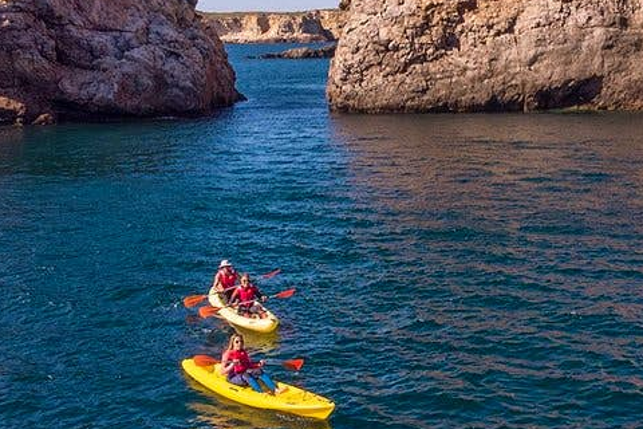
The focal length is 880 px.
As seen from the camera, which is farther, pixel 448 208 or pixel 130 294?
pixel 448 208

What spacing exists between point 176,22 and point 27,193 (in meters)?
33.8

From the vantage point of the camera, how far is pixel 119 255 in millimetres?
33803

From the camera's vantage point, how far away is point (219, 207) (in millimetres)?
42041

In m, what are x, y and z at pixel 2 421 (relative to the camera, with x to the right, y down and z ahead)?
(-7.58, 4.91, 20.50)

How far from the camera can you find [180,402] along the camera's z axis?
21.6m

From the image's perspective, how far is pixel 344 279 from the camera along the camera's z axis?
100ft

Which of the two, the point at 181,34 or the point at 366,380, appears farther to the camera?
the point at 181,34

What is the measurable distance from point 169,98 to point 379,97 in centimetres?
1688

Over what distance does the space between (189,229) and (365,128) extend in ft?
91.4

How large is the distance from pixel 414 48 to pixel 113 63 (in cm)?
2279

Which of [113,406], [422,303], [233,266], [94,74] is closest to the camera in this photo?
[113,406]

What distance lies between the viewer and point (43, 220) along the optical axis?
39.0 meters

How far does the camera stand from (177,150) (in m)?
57.2

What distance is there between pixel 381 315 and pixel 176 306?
22.2 ft

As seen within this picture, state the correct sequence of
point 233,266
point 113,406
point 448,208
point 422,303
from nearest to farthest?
point 113,406
point 422,303
point 233,266
point 448,208

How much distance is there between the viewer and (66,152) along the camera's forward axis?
56558 mm

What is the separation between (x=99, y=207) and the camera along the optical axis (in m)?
41.9

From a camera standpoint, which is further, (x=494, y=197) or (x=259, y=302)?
(x=494, y=197)

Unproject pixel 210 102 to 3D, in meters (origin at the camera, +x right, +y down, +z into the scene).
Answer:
(-9.75, -9.85, 77.80)

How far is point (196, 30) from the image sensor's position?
76006mm

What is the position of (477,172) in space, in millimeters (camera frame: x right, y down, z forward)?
(8000, -2156, 45880)

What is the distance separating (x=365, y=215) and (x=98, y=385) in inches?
737
